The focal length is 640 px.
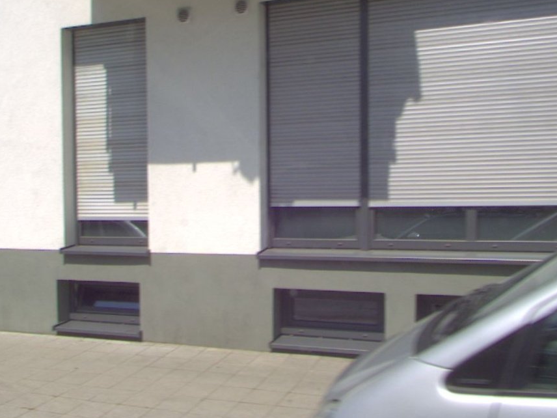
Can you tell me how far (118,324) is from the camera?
7.03 meters

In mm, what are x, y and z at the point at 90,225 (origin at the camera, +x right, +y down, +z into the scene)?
(-2207, 189, 7384)

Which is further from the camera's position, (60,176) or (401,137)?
(60,176)

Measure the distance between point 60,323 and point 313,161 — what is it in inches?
133

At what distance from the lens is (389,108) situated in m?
6.04

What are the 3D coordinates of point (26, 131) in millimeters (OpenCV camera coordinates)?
(-2891, -859, 7214)

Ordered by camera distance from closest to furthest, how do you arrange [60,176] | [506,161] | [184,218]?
1. [506,161]
2. [184,218]
3. [60,176]

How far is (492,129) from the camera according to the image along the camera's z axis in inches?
225

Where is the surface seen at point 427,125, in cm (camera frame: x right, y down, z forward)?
(135, -73, 592)

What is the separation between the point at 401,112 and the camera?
5.98 meters

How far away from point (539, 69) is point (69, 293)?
5336mm

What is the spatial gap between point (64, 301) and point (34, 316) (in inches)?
14.6

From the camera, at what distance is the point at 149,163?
6.83 m

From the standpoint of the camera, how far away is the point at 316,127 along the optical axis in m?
6.25

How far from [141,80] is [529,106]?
392cm

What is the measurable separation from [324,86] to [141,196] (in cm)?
229

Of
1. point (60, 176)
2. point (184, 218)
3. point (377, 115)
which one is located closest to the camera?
point (377, 115)

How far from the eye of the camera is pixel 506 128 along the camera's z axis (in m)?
5.71

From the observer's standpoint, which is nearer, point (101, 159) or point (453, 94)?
point (453, 94)

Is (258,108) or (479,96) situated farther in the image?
(258,108)

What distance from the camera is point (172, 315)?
6.55 metres

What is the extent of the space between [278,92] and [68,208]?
270 cm

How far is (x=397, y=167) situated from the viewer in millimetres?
5999
